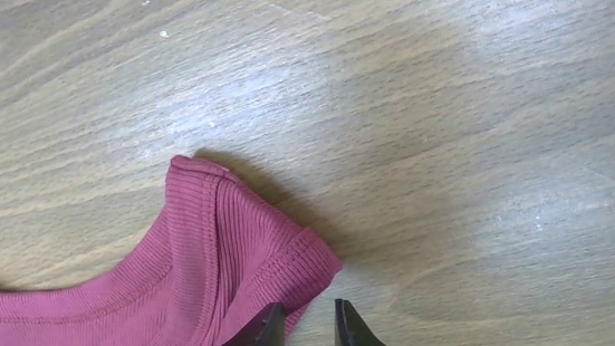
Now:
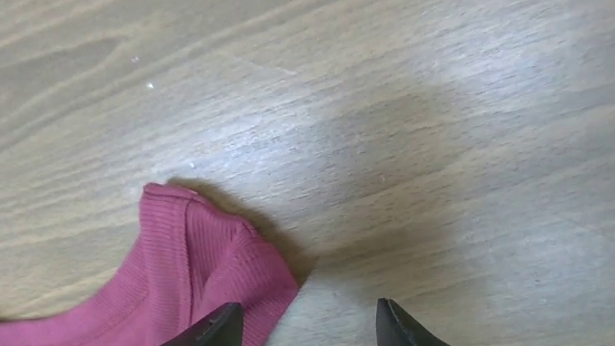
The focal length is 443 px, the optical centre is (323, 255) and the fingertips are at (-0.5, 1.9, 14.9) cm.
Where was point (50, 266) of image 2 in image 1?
[61, 234]
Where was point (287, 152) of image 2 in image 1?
[318, 109]
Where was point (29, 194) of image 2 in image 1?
[34, 157]
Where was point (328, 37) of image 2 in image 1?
out of view
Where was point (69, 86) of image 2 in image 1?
[72, 35]
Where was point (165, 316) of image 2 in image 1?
[190, 295]
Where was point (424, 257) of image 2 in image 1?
[466, 224]
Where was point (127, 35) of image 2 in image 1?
out of view
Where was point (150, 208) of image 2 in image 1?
[177, 183]
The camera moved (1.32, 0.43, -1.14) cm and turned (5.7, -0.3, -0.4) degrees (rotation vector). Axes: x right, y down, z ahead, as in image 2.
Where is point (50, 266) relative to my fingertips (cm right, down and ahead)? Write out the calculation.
Same point in image 1: (61, 234)
Lens distortion: small
With the camera's turn undone = (61, 234) rotated by (-5.7, 0.3, 0.4) degrees = (64, 276)
Disparity in x = 64 - 50 = 14 px
Pixels from centre = 64 - 323 = -259 px
Depth = (focal length · move right - pixels from centre · move ahead) / disparity = (443 · 1.32 - (-259) · (-1.14)) / 14 = (584.76 - 295.26) / 14 = 289.5 / 14 = 20.7 cm
Right of the camera = (x - centre x) · depth / focal length = (50 - 323) · 20.7 / 443 = -12.8 cm
Down from the camera = (y - centre y) · depth / focal length = (266 - 255) · 20.7 / 443 = 0.5 cm
From the fingertips = (right, down, depth) - fingertips = (-12.8, 0.5, 20.7) - (-0.5, 1.9, 14.9) = (-12.3, -1.4, 5.8) cm
Would closing now pinch that exact spot? no
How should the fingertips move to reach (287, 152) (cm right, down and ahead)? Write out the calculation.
Same point in image 1: (318, 109)
Lens distortion: small
With the camera's turn undone = (318, 109) rotated by (-5.7, 0.3, 0.4) degrees = (321, 156)
Disparity in x = 321 - 287 = 34 px
Pixels from centre = 321 - 323 = -2 px
Depth = (focal length · move right - pixels from centre · move ahead) / disparity = (443 · 1.32 - (-2) · (-1.14)) / 34 = (584.76 - 2.28) / 34 = 582.48 / 34 = 17.1 cm
Right of the camera = (x - centre x) · depth / focal length = (287 - 323) · 17.1 / 443 = -1.4 cm
Down from the camera = (y - centre y) · depth / focal length = (152 - 255) · 17.1 / 443 = -4.0 cm
From the fingertips = (right, down, depth) - fingertips = (-1.4, -4.0, 17.1) - (-0.5, 1.9, 14.9) = (-0.9, -5.9, 2.2) cm
Would closing now pinch that exact spot? no
